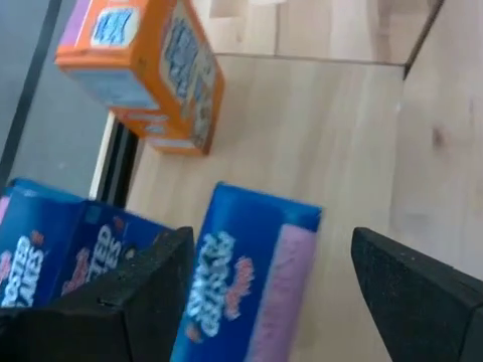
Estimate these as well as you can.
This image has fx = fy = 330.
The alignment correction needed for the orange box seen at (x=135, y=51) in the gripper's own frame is 6 cm to the left and 6 cm up.
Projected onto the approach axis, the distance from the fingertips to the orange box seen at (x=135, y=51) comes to 6 cm.
